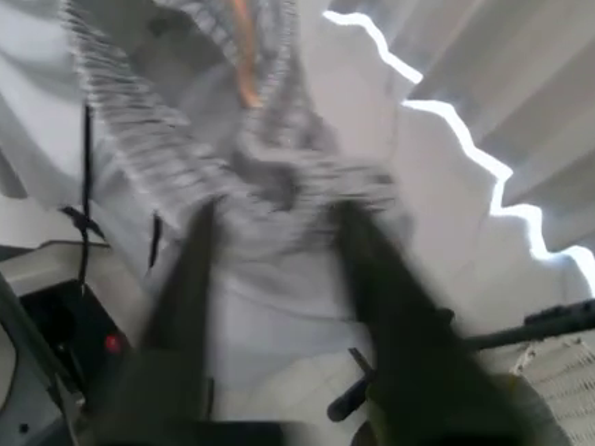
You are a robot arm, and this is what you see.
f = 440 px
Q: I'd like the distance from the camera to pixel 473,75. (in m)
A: 1.312
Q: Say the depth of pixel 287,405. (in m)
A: 0.980
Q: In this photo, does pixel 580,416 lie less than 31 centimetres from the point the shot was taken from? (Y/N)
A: N
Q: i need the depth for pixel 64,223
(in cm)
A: 98.3
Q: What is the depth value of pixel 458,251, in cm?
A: 127.0
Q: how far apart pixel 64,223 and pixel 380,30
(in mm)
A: 1144
